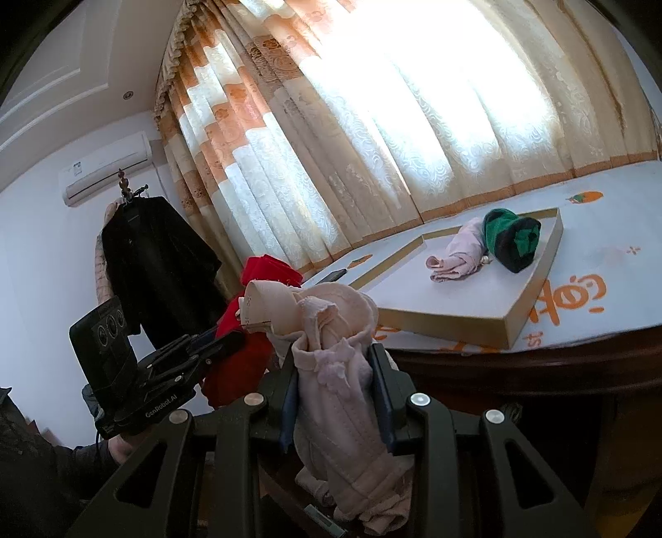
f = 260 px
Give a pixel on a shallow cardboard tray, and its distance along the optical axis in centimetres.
<517, 314>, 15.5 centimetres

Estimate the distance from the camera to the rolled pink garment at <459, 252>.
29.8 centimetres.

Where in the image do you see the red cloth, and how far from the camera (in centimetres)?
<243, 369>, 19.9 centimetres

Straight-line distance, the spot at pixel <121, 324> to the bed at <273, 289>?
Bed not found.

